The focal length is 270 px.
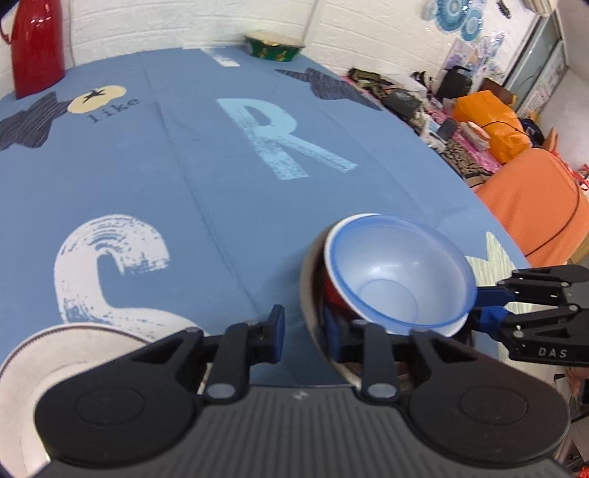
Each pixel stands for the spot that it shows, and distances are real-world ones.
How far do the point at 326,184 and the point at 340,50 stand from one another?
2.551ft

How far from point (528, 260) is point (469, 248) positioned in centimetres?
57.8

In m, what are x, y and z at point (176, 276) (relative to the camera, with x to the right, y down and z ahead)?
(-0.093, 0.024, 0.186)

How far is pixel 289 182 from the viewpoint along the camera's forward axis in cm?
28.2

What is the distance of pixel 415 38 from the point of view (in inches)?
33.28

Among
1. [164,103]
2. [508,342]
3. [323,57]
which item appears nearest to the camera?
[508,342]

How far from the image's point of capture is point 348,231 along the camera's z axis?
18.0 centimetres

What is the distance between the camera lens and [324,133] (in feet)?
1.215

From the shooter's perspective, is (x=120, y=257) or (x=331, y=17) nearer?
(x=120, y=257)

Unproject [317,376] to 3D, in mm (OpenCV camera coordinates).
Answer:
(9, 90, 172)

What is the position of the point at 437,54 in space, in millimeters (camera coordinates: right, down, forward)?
(638, -913, 965)

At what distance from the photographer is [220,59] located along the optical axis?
494mm

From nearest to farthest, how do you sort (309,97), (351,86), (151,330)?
(151,330), (309,97), (351,86)

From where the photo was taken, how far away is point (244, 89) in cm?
40.4

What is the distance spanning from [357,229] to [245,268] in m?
0.089

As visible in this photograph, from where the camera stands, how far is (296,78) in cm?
50.3

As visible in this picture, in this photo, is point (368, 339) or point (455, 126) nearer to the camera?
point (368, 339)

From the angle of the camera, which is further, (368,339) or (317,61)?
(317,61)

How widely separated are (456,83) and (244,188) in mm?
1443

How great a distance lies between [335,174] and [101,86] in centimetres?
44.4

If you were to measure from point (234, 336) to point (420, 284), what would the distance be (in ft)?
0.445

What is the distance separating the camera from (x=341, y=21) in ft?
2.183
